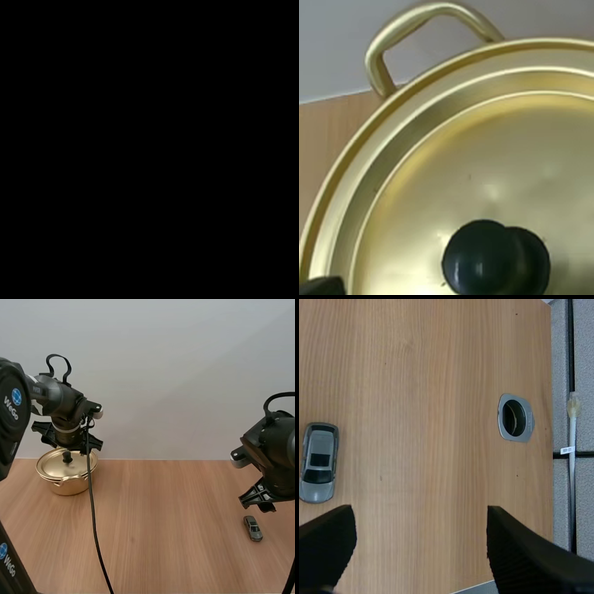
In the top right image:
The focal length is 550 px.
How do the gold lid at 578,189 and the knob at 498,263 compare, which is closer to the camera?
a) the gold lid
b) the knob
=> b)
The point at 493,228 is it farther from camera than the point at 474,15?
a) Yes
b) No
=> b)
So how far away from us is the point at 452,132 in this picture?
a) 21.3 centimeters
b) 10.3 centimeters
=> a)
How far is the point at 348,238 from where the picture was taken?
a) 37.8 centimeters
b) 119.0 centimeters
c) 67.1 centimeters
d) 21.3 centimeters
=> d)
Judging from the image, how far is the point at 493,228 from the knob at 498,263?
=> 1.1 centimeters
